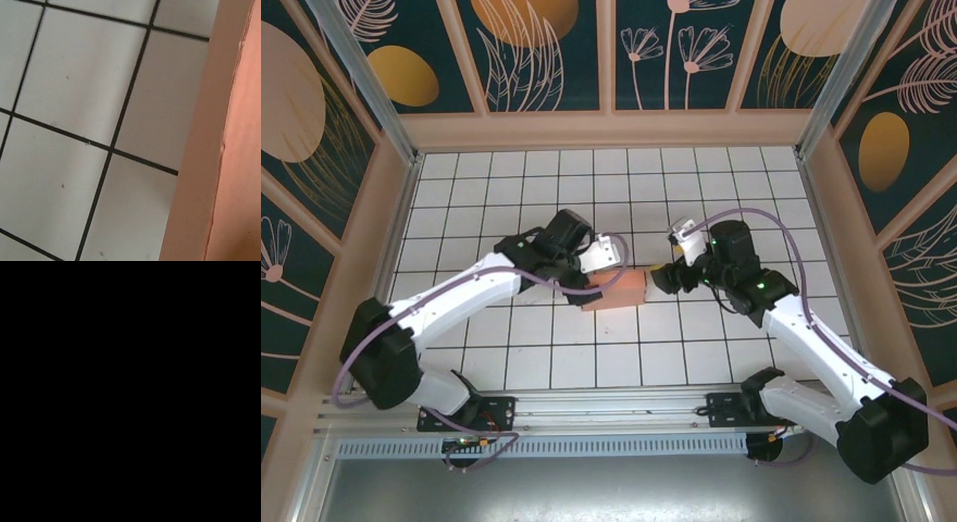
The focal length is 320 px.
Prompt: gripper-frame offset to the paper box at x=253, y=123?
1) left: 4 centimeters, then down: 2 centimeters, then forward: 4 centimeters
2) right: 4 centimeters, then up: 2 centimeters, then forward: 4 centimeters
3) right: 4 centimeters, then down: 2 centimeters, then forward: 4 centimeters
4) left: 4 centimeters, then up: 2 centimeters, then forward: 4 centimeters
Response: 2

